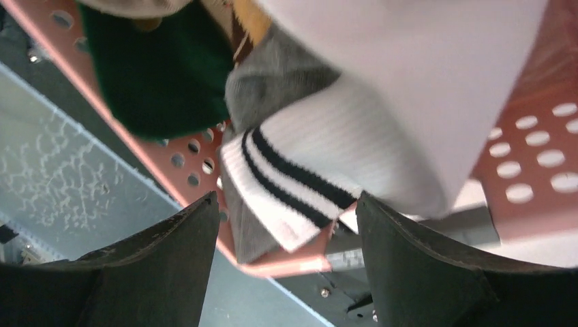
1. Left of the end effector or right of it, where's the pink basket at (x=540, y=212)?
right
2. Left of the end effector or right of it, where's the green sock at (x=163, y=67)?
left
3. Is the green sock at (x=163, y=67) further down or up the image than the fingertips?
up
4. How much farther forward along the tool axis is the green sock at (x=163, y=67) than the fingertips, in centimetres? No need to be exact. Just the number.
6
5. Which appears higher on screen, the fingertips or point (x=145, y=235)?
the fingertips
